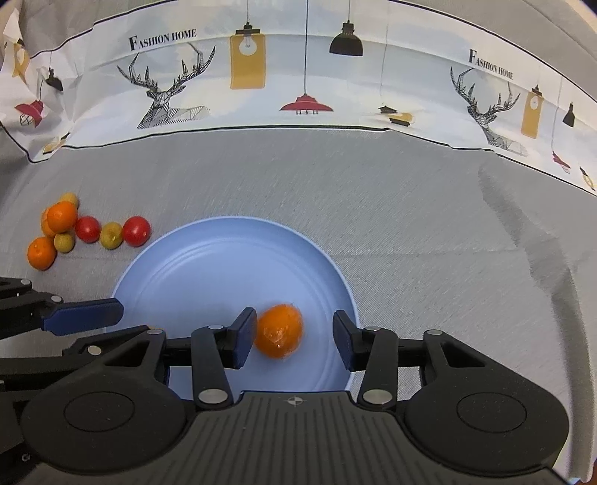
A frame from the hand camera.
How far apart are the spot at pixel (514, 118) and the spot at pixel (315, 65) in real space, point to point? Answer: Roughly 44.9 centimetres in a straight line.
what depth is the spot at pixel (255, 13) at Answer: The depth is 33.7 centimetres.
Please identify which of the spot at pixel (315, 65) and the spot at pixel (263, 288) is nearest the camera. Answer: The spot at pixel (263, 288) is in front.
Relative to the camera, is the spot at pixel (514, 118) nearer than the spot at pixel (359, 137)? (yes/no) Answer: No
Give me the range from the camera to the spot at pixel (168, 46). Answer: 36.2 centimetres or so.
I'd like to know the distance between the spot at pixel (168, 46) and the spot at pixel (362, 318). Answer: approx 52.3 centimetres
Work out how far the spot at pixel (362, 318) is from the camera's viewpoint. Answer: I'd say 22.6 centimetres.
